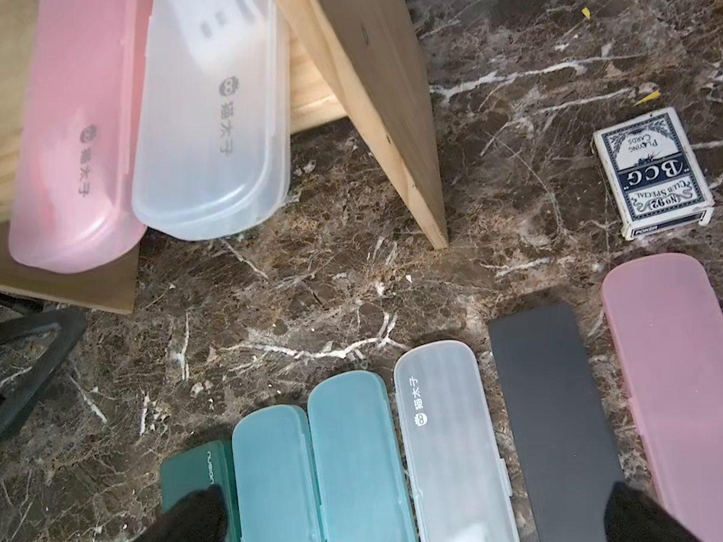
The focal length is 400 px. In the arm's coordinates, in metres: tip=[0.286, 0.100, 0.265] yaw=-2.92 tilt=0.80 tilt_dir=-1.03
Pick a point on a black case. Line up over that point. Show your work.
Black case: pixel (559, 423)
Going straight down, the gripper lands at: (507, 433)
Gap right in the picture: about 0.041 m
Gap up in the picture: about 0.009 m
Picture right, in the arm's axes = (cos(yaw), sin(yaw)) = (cos(-2.92), sin(-2.92)) = (-0.976, -0.220)
Picture up, in the arm's axes = (-sin(yaw), cos(yaw)) = (0.220, -0.976)
Move = gap right * picture right + gap up * picture up = 0.041 * (-0.976, -0.220) + 0.009 * (0.220, -0.976) = (-0.038, -0.018) m
New position = tip + move = (0.286, 0.100) + (-0.038, -0.018) = (0.248, 0.082) m
Length of the move = sqrt((-0.038)^2 + (-0.018)^2) = 0.042 m
Lined up to begin with (within 0.02 m)? 0.042 >= 0.02, so no
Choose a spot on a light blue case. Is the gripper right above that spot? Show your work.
Light blue case: pixel (366, 509)
Going straight down, the gripper lands at: (507, 433)
Gap right in the picture: about -0.119 m
Gap up in the picture: about -0.059 m
Picture right, in the arm's axes = (cos(yaw), sin(yaw)) = (cos(-2.92), sin(-2.92)) = (-0.976, -0.220)
Picture up, in the arm's axes = (-sin(yaw), cos(yaw)) = (0.220, -0.976)
Move = gap right * picture right + gap up * picture up = -0.119 * (-0.976, -0.220) + (-0.059) * (0.220, -0.976) = (0.103, 0.084) m
New position = tip + move = (0.286, 0.100) + (0.103, 0.084) = (0.389, 0.184) m
Length of the move = sqrt(0.103^2 + 0.084^2) = 0.133 m
Lined up (within 0.02 m)? 0.133 >= 0.02, so no
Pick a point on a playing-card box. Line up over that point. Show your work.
Playing-card box: pixel (657, 182)
Going straight down, the gripper lands at: (507, 433)
Gap right in the picture: about 0.134 m
Gap up in the picture: about 0.187 m
Picture right, in the arm's axes = (cos(yaw), sin(yaw)) = (cos(-2.92), sin(-2.92)) = (-0.976, -0.220)
Picture up, in the arm's axes = (-sin(yaw), cos(yaw)) = (0.220, -0.976)
Move = gap right * picture right + gap up * picture up = 0.134 * (-0.976, -0.220) + 0.187 * (0.220, -0.976) = (-0.090, -0.212) m
New position = tip + move = (0.286, 0.100) + (-0.090, -0.212) = (0.196, -0.112) m
Length of the move = sqrt((-0.090)^2 + (-0.212)^2) = 0.230 m
Lined up to begin with (within 0.02 m)? 0.230 >= 0.02, so no
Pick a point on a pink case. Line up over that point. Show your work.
Pink case: pixel (712, 462)
Going straight down, the gripper lands at: (507, 433)
Gap right in the picture: about 0.140 m
Gap up in the picture: about -0.014 m
Picture right, in the arm's axes = (cos(yaw), sin(yaw)) = (cos(-2.92), sin(-2.92)) = (-0.976, -0.220)
Picture up, in the arm's axes = (-sin(yaw), cos(yaw)) = (0.220, -0.976)
Move = gap right * picture right + gap up * picture up = 0.140 * (-0.976, -0.220) + (-0.014) * (0.220, -0.976) = (-0.140, -0.017) m
New position = tip + move = (0.286, 0.100) + (-0.140, -0.017) = (0.146, 0.083) m
Length of the move = sqrt((-0.140)^2 + (-0.017)^2) = 0.141 m
Lined up to begin with (within 0.02 m)? 0.141 >= 0.02, so no
